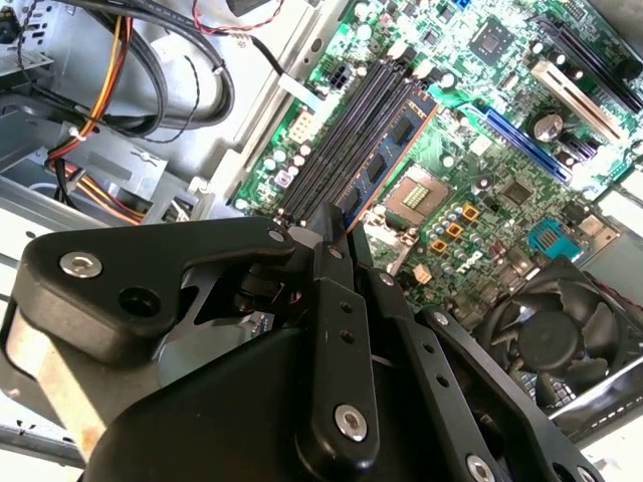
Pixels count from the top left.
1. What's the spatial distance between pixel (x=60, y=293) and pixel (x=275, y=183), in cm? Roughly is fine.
25 centimeters.
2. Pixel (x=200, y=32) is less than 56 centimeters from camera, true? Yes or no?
Yes.
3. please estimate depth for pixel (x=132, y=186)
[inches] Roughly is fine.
10 inches.
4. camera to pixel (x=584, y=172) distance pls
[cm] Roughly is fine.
31 centimeters.
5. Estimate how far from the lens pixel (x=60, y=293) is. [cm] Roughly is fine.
6 centimeters.
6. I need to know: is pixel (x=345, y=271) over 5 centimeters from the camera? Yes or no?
Yes.
